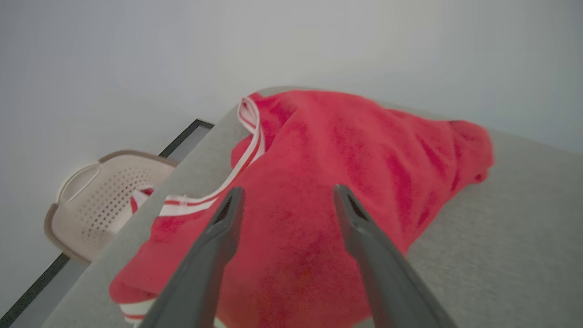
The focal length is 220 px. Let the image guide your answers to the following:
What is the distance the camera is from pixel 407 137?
18.1cm

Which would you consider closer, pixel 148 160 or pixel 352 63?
pixel 352 63

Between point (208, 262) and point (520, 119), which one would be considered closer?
point (208, 262)

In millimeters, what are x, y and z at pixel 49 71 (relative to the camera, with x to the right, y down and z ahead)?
(-462, -167, 399)

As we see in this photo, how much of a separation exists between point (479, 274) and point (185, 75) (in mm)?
772

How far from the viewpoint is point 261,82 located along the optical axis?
0.55m

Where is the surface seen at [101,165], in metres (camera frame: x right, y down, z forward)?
(-0.468, 0.016, 0.538)

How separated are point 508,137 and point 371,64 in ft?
0.77

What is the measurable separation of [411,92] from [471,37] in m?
0.12

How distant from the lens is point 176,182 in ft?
0.77

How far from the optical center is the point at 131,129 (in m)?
0.60

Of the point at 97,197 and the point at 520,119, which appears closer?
the point at 520,119

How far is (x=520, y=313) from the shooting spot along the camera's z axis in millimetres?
135

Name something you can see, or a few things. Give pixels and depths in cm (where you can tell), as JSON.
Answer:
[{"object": "beige perforated laundry basket", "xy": [100, 195], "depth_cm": 54.3}, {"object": "red cloth", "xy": [346, 154]}]

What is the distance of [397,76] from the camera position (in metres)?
0.40

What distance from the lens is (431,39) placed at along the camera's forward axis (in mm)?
335

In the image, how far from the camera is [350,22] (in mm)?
367

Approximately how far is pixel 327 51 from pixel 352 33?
57 millimetres
